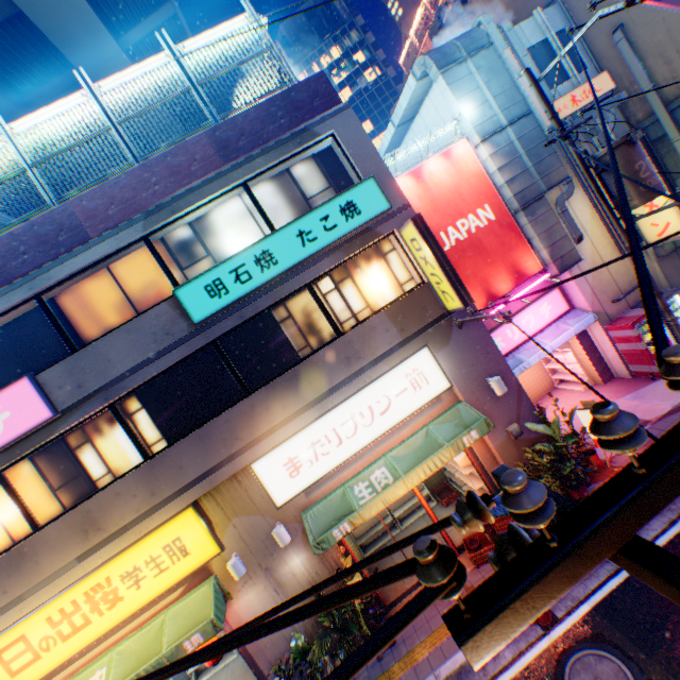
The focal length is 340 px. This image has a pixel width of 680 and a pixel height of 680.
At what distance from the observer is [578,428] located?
36.3 feet

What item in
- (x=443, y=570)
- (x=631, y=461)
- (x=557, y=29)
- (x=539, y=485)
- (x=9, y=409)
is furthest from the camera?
(x=557, y=29)

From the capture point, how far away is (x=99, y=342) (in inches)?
311

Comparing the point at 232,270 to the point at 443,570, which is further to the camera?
the point at 232,270

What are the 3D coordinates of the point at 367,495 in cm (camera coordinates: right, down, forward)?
(65, 374, 816)

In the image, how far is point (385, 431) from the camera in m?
8.86

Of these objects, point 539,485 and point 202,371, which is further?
point 202,371

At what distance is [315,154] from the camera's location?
30.8 ft

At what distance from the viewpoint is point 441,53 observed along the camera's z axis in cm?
1083

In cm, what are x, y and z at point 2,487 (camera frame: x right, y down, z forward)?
(-799, 349, 805)

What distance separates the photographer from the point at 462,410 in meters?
8.89

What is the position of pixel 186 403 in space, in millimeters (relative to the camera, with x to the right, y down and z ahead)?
(-3941, 1623, 8727)

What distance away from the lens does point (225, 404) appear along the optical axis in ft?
29.1

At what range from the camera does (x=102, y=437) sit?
27.5 feet

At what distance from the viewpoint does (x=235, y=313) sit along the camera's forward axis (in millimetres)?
8328

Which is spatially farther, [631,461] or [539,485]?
[631,461]

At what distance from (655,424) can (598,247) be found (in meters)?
6.10

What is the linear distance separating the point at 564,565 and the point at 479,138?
12817mm

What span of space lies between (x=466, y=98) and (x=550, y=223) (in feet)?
15.9

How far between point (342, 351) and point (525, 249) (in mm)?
7334

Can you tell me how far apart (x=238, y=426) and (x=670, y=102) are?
1824cm

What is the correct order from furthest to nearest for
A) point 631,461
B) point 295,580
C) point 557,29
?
point 557,29
point 295,580
point 631,461

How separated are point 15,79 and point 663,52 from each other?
26557 mm
